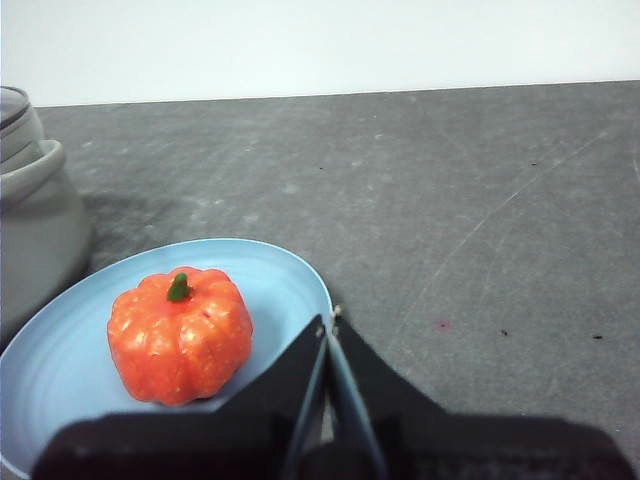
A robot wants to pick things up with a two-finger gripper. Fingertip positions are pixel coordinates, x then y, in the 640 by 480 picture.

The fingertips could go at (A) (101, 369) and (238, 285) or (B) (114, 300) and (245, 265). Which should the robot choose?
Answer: A

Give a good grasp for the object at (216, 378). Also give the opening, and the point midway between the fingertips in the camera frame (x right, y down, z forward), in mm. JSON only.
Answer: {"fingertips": [[97, 363], [254, 297]], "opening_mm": 90, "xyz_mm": [-84, 51, 257]}

